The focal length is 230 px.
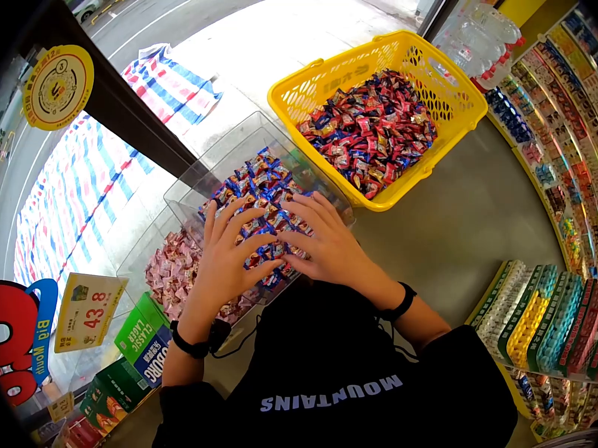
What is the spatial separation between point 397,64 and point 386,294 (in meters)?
0.647

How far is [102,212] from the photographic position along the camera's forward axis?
1.656 metres

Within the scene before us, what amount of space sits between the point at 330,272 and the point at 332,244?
0.042 meters

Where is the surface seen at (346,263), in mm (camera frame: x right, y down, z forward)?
(67, 55, 313)

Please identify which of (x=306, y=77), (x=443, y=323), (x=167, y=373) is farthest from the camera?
(x=306, y=77)

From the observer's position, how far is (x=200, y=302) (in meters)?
0.292

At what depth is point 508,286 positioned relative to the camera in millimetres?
1321

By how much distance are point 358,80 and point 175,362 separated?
73.8cm

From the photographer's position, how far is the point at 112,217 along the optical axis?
1.650 m

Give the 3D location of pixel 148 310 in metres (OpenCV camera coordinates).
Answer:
(-0.462, 0.254, 0.550)

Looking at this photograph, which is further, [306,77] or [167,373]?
[306,77]

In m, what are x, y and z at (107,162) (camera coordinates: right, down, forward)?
(-2.064, -0.673, 1.745)

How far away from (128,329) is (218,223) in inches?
25.18

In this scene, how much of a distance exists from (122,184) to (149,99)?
98.4cm

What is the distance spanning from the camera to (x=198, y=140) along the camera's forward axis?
1689mm

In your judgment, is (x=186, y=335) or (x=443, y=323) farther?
(x=443, y=323)

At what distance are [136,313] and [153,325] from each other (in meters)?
0.090

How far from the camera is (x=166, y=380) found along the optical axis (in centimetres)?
28.8

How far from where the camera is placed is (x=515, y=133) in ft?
5.644

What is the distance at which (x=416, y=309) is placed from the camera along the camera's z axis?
347mm

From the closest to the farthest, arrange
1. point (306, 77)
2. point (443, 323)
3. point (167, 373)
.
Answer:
1. point (167, 373)
2. point (443, 323)
3. point (306, 77)

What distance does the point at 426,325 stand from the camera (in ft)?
1.116
